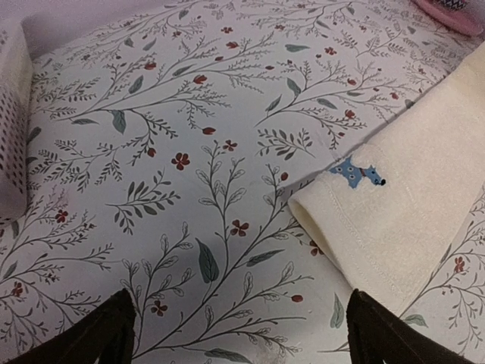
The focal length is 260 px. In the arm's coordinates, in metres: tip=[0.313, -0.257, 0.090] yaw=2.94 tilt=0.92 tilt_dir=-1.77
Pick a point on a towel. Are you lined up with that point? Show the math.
Towel: pixel (384, 212)
Where the gripper would land if lowered vertically: (241, 306)
Error right in the picture: about 0.116 m
Error up in the picture: about 0.065 m
Picture right, in the arm's axes = (cos(yaw), sin(yaw)) = (cos(2.94), sin(2.94)) = (-0.980, 0.200)
Picture up, in the arm's axes = (-sin(yaw), cos(yaw)) = (-0.200, -0.980)
Move = error right * picture right + error up * picture up = 0.116 * (-0.980, 0.200) + 0.065 * (-0.200, -0.980) = (-0.127, -0.041) m
New position = tip + move = (0.313, -0.257) + (-0.127, -0.041) = (0.186, -0.298) m
Length of the move = sqrt((-0.127)^2 + (-0.041)^2) = 0.133 m
Lined up (within 0.02 m)? 0.133 >= 0.02, so no
